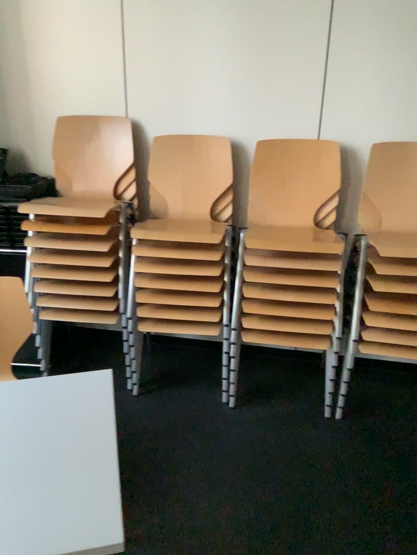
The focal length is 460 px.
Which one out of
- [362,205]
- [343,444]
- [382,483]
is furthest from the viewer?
[362,205]

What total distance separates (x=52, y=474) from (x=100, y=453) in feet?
0.37

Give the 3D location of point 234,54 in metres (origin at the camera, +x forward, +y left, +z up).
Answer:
(2.25, -0.13, 1.06)

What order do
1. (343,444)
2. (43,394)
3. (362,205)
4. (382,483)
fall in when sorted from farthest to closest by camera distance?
(362,205) → (343,444) → (382,483) → (43,394)

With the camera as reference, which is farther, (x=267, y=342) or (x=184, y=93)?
(x=184, y=93)

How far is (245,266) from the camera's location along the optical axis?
215 centimetres

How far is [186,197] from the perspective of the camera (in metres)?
2.41

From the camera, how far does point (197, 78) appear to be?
2.32 m

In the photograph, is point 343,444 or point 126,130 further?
point 126,130

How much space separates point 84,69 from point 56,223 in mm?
882

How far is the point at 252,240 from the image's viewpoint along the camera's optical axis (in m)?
2.16

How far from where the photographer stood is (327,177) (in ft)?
7.51

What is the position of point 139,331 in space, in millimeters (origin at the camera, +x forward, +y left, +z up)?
(2350, 349, -308)

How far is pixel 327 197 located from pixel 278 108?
51cm

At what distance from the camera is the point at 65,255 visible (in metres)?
2.29

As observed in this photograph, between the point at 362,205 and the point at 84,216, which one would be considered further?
the point at 362,205

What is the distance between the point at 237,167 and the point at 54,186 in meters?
1.01

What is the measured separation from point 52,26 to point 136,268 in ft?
4.45

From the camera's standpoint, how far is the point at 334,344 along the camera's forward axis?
216 centimetres

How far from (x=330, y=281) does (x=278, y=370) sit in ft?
2.66

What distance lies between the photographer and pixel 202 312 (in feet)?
7.28

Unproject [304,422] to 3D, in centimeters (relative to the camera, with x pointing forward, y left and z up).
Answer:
(228, -48, -75)

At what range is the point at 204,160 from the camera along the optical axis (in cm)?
237
